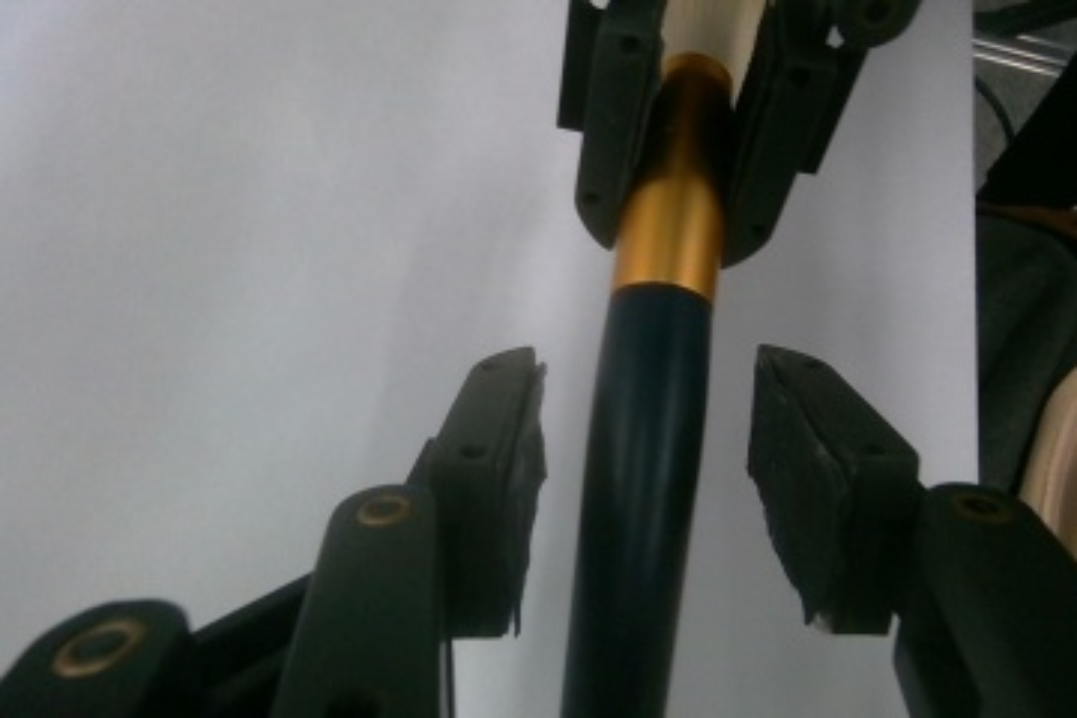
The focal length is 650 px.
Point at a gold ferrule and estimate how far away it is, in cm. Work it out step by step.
Pixel: (668, 249)
Edges: (638, 169), (721, 179)
Apparent span = sqrt((721 - 638)**2 + (179 - 169)**2) = 84 px
Physical span ~ 1.4 cm
Distance = focal length * physical span / apparent span = 650 * 1.4 / 84 = 10.8 cm
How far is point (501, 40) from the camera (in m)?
0.202
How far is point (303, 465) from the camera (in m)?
0.154
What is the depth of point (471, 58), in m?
0.198
